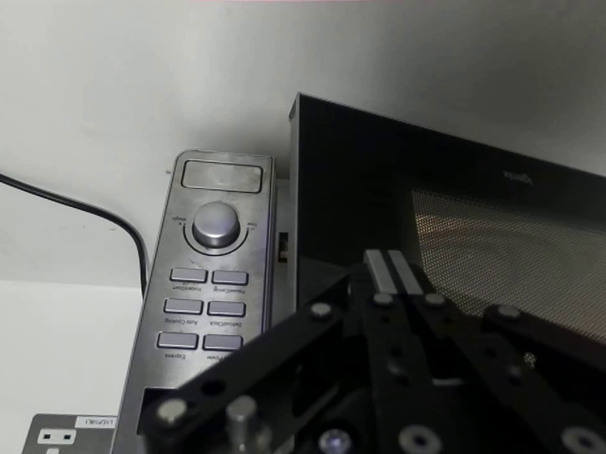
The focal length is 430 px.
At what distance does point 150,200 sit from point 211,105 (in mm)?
144

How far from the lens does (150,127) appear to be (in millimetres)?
340

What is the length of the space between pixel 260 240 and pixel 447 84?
172 mm

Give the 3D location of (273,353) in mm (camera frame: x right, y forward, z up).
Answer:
(-7, 102, -30)

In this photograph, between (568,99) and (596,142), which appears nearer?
(568,99)

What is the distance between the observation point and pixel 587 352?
0.103 meters

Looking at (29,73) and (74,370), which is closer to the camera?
(29,73)

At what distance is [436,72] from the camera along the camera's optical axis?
0.979 ft

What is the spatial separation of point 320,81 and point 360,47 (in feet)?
0.120

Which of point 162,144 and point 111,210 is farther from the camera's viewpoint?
point 111,210

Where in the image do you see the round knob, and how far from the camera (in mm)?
(216,224), 294 mm

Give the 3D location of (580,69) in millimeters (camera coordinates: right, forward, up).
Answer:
(190, 298, 108)

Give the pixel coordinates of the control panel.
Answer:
[199,372]

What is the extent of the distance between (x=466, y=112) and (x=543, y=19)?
3.09 inches

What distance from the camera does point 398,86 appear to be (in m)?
0.308

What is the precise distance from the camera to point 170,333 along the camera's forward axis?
259 millimetres

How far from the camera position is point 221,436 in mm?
87

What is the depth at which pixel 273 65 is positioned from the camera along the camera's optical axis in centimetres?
29.2

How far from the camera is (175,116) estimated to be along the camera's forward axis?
33.1cm
